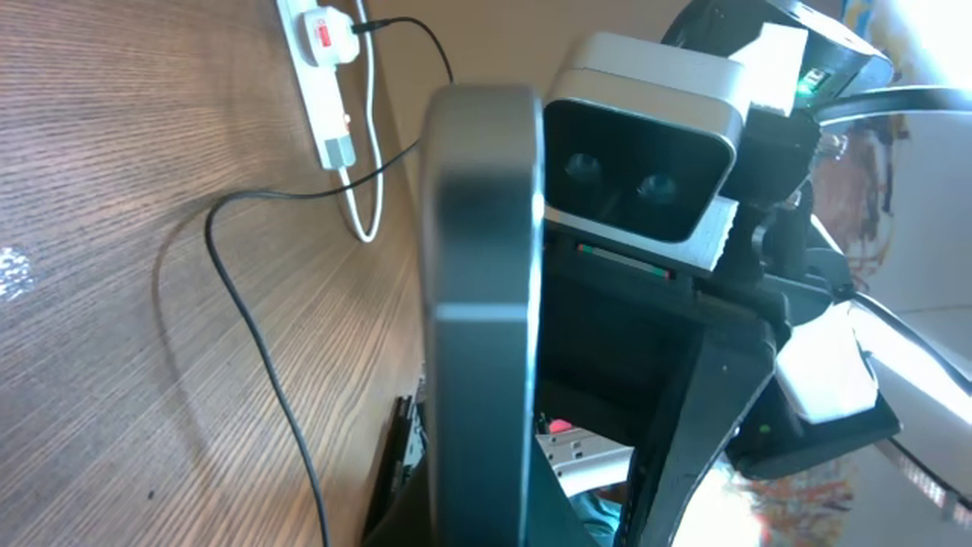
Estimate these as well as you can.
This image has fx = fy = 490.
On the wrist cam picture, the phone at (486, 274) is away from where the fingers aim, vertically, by 2.0 inches up.
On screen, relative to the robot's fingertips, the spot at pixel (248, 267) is higher.
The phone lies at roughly 1.9 inches from the camera.
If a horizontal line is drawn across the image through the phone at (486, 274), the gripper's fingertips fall below it.
